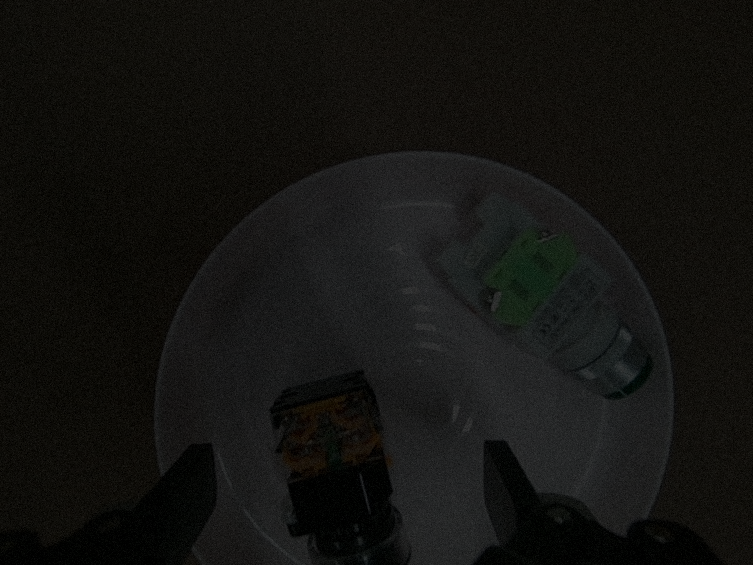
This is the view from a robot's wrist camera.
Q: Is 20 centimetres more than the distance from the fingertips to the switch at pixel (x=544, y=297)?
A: yes
